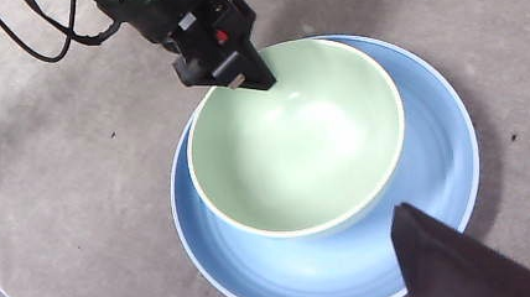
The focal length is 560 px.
To center on the blue plate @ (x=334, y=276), the arm must translate right.
To center on the green bowl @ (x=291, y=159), the arm must translate right.
Per the wrist feed, pointing the jaws at the blue plate needs a move down.
In the gripper's forward direction, the gap from the tips to the green bowl measures 23.9 centimeters.
